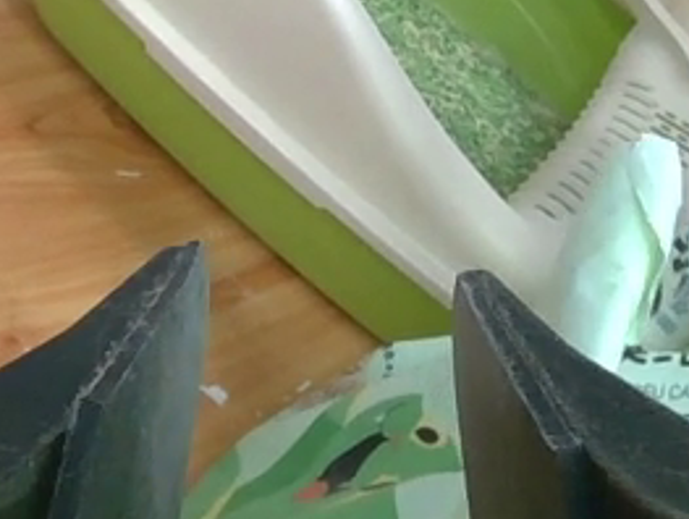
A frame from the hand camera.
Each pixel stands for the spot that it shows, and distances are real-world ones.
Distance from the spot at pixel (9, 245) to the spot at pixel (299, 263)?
Roughly 128 millimeters.

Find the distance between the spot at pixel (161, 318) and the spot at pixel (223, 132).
About 322 millimeters apart.

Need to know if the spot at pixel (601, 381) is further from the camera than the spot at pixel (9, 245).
Nope.

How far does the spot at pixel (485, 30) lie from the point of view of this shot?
Looks like 630 millimeters.

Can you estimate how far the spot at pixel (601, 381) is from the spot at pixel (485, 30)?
approx 556 millimeters

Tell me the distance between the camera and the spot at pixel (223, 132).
About 431 millimeters.

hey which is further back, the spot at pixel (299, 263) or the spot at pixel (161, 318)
My answer is the spot at pixel (299, 263).

